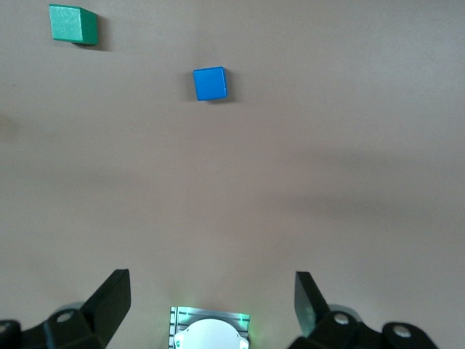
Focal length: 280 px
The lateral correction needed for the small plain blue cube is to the left.
